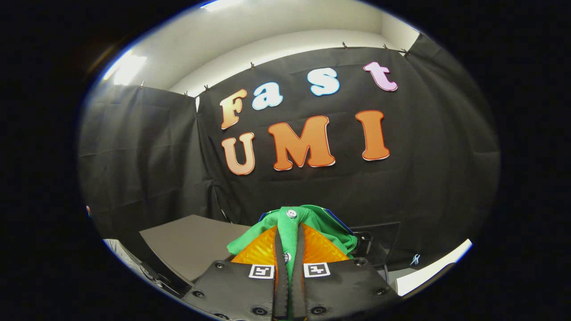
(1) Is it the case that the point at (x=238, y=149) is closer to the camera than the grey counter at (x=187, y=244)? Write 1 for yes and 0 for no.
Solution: 0
